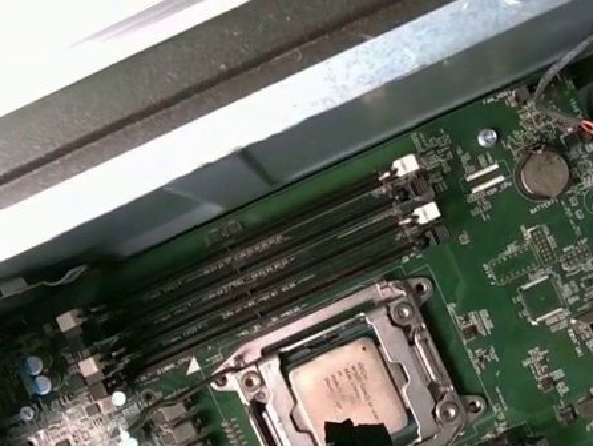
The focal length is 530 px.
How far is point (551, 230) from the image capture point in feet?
0.719

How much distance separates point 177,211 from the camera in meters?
0.208

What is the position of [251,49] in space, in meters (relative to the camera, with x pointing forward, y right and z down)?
(0.075, -0.006, -0.024)

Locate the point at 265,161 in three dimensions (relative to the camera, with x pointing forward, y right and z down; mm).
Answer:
(161, -9, -18)

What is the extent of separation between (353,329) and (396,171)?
0.068 meters

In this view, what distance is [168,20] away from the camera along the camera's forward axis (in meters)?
0.254

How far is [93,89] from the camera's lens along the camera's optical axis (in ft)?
0.249

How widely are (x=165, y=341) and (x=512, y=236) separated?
15.5 centimetres

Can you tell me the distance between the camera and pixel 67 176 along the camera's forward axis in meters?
0.078

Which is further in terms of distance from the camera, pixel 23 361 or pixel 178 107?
pixel 23 361

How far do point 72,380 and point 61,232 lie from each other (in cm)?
17.4

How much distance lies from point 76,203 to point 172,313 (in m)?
0.156

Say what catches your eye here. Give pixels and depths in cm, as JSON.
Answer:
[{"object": "cpu", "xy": [351, 388], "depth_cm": 21.4}]

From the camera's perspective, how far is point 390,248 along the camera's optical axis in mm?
220

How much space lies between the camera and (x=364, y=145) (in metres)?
0.218

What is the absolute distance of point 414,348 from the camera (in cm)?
21.4

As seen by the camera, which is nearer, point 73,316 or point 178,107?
point 178,107

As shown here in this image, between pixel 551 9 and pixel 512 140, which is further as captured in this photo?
pixel 512 140
